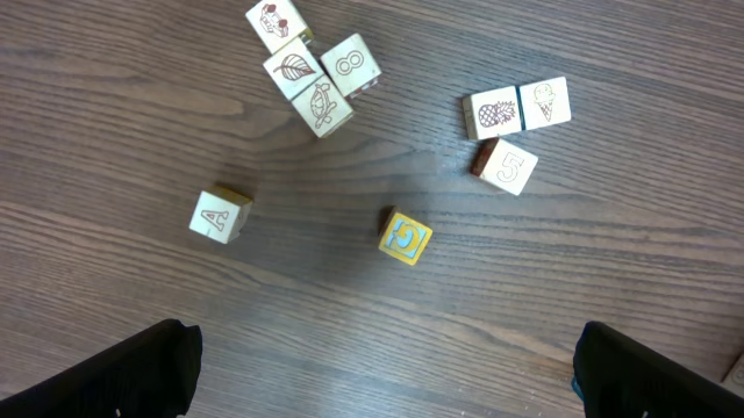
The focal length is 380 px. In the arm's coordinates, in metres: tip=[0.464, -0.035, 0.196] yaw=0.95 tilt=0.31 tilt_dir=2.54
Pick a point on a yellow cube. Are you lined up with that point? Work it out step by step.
Yellow cube: pixel (407, 233)
Spot straight below the gripper: (374, 215)
Gap right in the image ≈ 0.024 m
Gap up in the image ≈ -0.008 m
Image right, in the arm's axes = (cos(yaw), sin(yaw)) = (cos(0.95), sin(0.95)) = (0.582, 0.813)
Image up, in the arm's axes = (-sin(yaw), cos(yaw)) = (-0.813, 0.582)
Move = gap right × image right + gap up × image up = 0.024 × (0.582, 0.813) + (-0.008) × (-0.813, 0.582) = (0.020, 0.015) m
New position = tip + move = (0.464, -0.035) + (0.020, 0.015) = (0.484, -0.020) m
Distance to move = √(0.020² + 0.015²) = 0.025 m
Lined up (within 0.02 m)? 0.025 ≥ 0.02, so no
